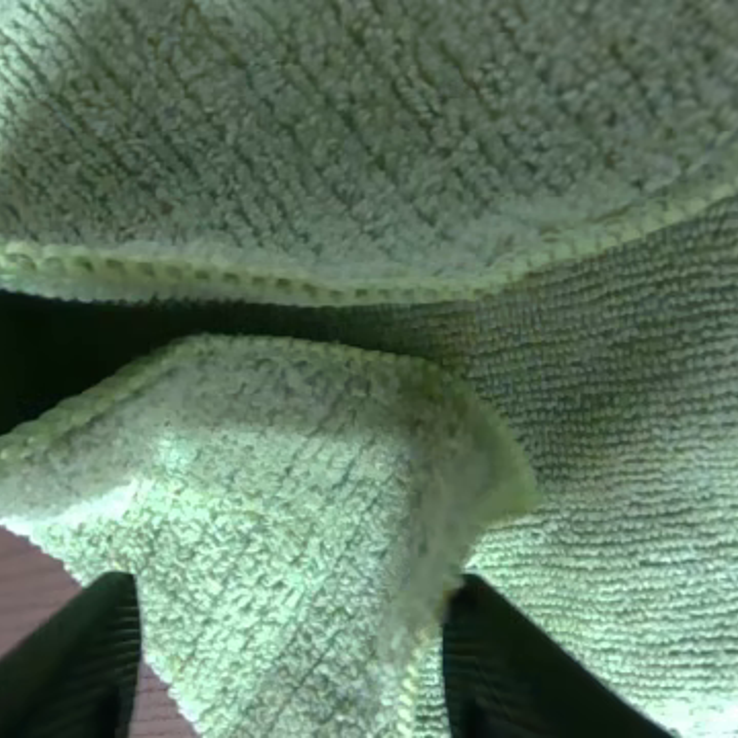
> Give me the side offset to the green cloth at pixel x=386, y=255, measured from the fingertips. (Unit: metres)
Right: 0.015 m
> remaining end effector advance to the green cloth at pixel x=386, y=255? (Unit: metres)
Approximately 0.019 m
